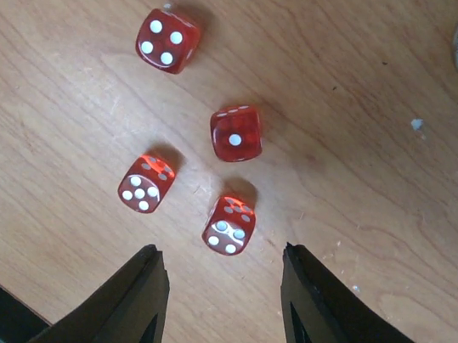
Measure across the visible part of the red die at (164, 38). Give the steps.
Physical size ≈ 1.8 cm
Edge pixels: (141, 27), (192, 53)
Size in pixels = √((192 - 141)² + (53 - 27)²) = 57 px
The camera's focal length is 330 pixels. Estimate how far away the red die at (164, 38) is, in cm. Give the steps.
Distance from the camera = focal length · physical size / size in pixels = 330 · 1.8 / 57 = 10.4 cm
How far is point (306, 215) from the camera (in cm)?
13.0
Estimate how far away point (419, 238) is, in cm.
12.7
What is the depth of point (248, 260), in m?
0.14
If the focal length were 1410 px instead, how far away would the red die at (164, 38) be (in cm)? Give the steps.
Distance from the camera = focal length · physical size / size in pixels = 1410 · 1.8 / 57 = 44.5 cm
